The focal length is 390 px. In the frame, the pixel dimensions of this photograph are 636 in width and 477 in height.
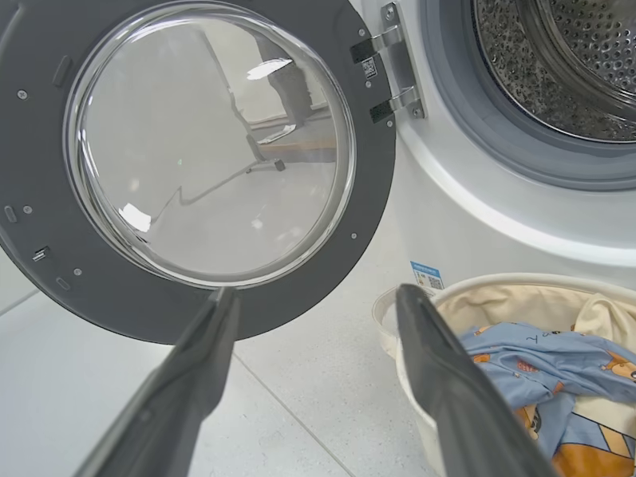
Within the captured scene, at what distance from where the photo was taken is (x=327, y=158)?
0.489m

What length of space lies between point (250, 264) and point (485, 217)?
322 millimetres

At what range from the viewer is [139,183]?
0.410m

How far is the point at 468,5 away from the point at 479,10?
2.0 cm

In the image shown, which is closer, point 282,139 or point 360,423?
point 282,139

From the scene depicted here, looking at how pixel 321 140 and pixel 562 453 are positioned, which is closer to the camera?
pixel 562 453

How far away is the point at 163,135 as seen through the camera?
40.9 centimetres

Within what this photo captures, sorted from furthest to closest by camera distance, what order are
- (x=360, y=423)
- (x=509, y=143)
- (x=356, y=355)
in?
1. (x=356, y=355)
2. (x=360, y=423)
3. (x=509, y=143)

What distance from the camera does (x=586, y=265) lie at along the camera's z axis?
446mm

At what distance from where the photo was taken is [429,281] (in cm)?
71.8

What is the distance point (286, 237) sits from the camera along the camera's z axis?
1.633 feet

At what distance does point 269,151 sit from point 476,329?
1.107ft

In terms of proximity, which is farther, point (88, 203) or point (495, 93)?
point (495, 93)

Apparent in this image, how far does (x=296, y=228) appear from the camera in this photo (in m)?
0.501

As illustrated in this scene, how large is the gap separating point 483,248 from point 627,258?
0.589 feet

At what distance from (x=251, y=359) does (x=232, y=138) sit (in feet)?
2.050

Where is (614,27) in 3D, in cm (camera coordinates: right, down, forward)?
(46.3, -33.1, 59.5)

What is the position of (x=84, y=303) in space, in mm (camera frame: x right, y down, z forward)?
(-248, 69, 410)

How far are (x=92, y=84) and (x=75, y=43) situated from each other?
3.7 cm

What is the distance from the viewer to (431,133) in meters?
0.539

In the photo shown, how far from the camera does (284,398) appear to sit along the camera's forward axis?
30.41 inches

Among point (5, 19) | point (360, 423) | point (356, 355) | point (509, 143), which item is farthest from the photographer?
point (356, 355)

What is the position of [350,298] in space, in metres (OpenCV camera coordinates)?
(0.079, 0.151, 0.966)
